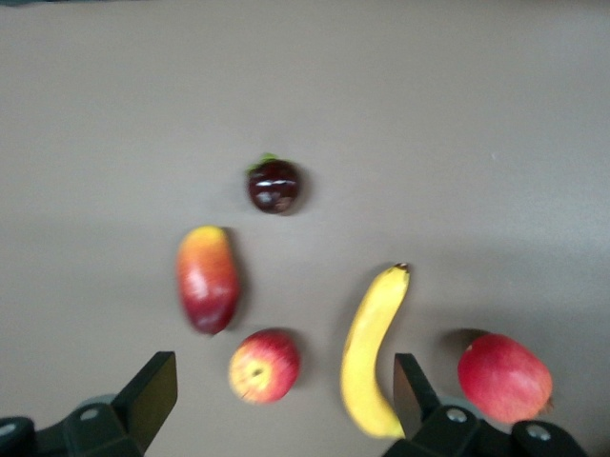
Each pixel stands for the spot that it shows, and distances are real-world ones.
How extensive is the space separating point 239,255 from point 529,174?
1.076 ft

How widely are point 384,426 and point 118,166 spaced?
0.436 metres

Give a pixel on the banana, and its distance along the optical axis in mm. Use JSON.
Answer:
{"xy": [375, 352], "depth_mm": 379}

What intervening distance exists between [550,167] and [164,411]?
1.344ft

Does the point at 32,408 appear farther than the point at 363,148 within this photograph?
Yes

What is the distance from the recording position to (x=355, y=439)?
1.367 ft

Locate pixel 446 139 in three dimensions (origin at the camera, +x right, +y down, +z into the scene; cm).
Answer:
(14.9, -10.0, 39.5)

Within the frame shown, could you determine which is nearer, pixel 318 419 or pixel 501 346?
pixel 501 346

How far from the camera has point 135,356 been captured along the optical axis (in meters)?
0.463

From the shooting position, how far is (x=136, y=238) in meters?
0.461

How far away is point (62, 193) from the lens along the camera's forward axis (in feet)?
1.570

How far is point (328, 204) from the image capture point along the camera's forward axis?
0.419m

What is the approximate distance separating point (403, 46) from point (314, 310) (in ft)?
1.018

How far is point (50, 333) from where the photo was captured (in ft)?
1.588

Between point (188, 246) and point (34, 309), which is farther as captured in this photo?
point (34, 309)

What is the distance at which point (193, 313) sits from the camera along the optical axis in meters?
0.398

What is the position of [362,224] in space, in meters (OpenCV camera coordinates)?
(0.061, -0.009, 0.412)

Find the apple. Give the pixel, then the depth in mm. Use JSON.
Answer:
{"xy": [264, 365], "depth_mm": 372}

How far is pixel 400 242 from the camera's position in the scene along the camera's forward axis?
1.329 feet
